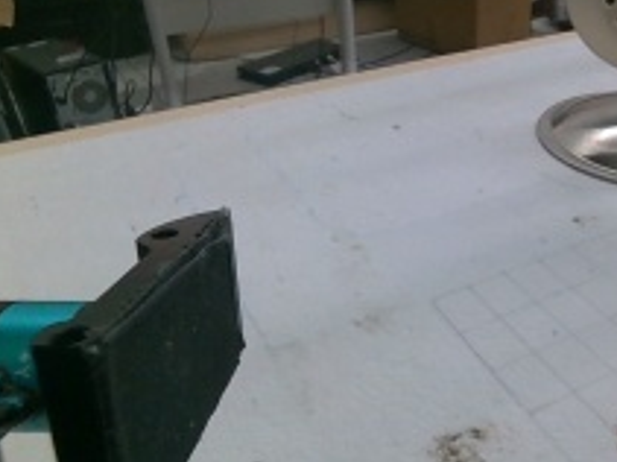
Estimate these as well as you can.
[request] What's the depth of the spot at pixel 24,179 in this frame in cm?
[reply] 41.3 centimeters
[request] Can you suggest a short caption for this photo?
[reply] Robot gripper above a stained white tabletop
[request] What is the Euclidean distance between the spot at pixel 130,45 and the spot at pixel 141,103 in cm?
[reply] 48.2 centimeters
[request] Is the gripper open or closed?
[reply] I can't tell for sure, because only one black finger is clearly in view.
[request] What's the camera's distance to the spot at pixel 141,103 in cm?
[reply] 225.9 centimeters
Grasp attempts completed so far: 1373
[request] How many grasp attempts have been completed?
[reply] 1373 grasp attempts
[request] what is distance between the spot at pixel 337,419 and the small brown stain located at 463,445
Answer in cm.
[reply] 4.5 centimeters
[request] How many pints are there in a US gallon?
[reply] There are 8 pints in a US gallon.
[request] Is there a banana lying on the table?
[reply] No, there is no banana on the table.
